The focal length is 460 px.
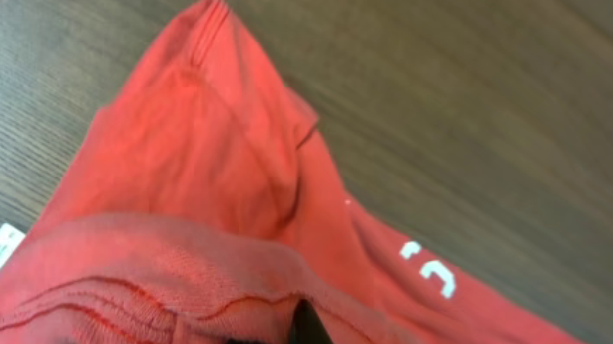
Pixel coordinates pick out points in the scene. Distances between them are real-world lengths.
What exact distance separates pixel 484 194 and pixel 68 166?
287 millimetres

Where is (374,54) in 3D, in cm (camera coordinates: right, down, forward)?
(5.0, -8.7, 33.7)

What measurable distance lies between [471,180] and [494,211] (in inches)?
1.17

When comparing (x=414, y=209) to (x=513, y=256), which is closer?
(x=414, y=209)

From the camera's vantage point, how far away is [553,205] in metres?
0.38

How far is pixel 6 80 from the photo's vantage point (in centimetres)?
23.9

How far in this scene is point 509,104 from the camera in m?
0.38

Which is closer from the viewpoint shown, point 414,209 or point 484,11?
point 414,209

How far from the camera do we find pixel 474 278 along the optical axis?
32.8 centimetres

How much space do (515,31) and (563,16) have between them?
67 mm

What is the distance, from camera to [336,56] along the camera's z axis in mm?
323

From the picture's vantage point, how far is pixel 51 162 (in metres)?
0.24

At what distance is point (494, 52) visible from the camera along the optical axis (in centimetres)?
38.4

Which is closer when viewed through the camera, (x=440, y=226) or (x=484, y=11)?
(x=440, y=226)

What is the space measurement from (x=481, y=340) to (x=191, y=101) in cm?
24.4

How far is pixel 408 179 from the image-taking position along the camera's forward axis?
328 millimetres

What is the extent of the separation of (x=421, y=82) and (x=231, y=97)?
164mm

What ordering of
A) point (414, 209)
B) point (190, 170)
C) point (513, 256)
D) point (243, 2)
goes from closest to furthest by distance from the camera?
point (190, 170), point (243, 2), point (414, 209), point (513, 256)

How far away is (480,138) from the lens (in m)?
0.36

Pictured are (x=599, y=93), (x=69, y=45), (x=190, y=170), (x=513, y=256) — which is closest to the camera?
(x=190, y=170)

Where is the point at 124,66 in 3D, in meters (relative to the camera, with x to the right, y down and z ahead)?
(-0.109, -0.063, 0.265)

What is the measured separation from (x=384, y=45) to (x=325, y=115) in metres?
0.08

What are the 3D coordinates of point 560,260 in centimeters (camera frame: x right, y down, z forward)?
(20.0, 7.0, 37.0)
